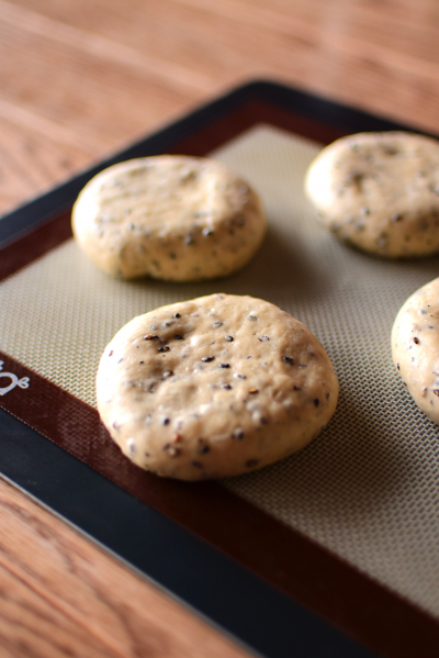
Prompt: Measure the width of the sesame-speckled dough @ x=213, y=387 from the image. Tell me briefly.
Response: 3.8 inches wide.

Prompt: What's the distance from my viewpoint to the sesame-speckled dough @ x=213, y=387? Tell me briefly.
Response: Maybe 14.2 inches.

